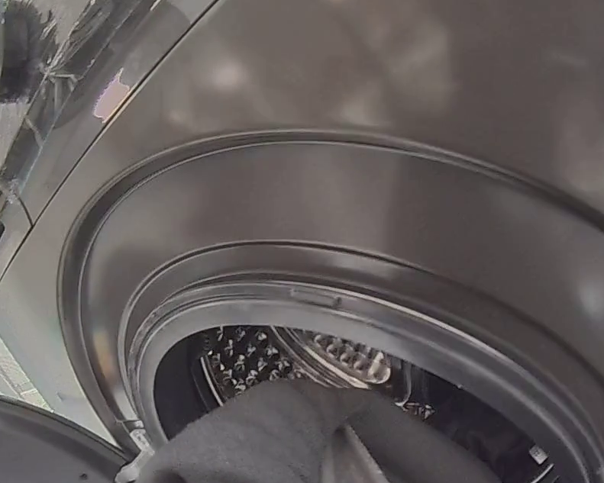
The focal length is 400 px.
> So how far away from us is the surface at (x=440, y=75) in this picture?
10.6 cm
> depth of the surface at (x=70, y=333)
29.1 cm
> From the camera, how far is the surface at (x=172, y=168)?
16.7 cm
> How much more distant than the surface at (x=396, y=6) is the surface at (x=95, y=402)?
23.5 cm
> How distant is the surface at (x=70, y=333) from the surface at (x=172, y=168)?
21.0 cm
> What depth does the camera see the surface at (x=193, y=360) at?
32.8 cm
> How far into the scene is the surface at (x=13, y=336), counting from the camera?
36.9 cm
